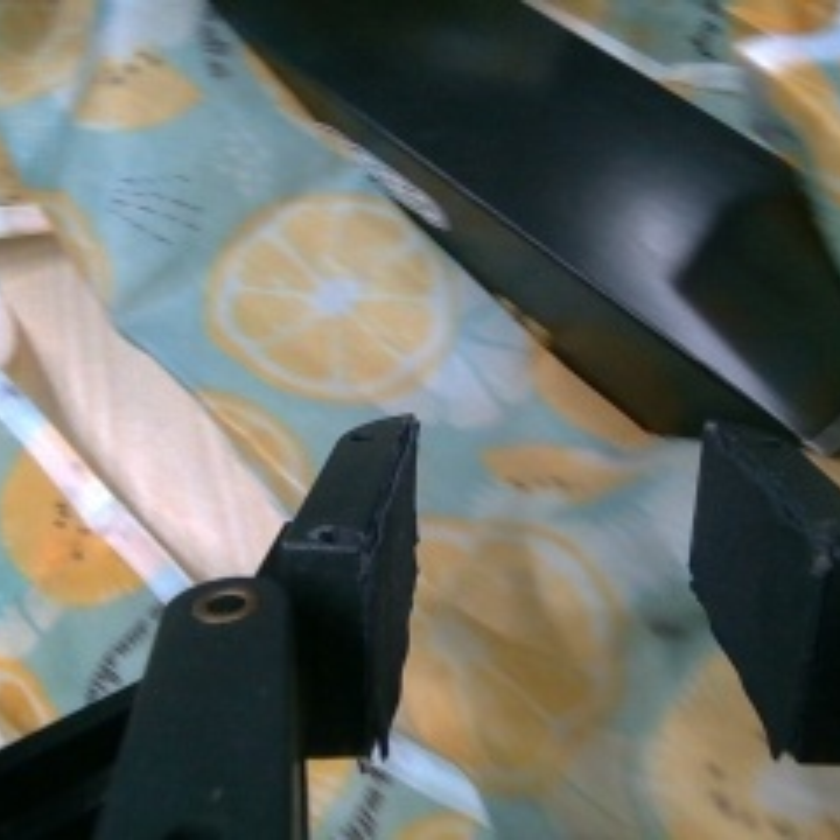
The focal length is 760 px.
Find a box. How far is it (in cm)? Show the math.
Position in the image: (565, 159)
Opposite edges: (479, 276), (656, 86)
Size in the image = √((656 - 479)² + (276 - 86)²) = 260 px
Actual size ≈ 5.2 cm
Distance from the camera = focal length · actual size / size in the image = 760 · 5.2 / 260 = 15.2 cm
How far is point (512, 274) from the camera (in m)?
0.152
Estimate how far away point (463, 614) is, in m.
0.144
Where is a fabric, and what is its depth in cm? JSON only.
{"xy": [337, 299], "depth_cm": 16.0}
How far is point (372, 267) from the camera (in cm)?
16.1
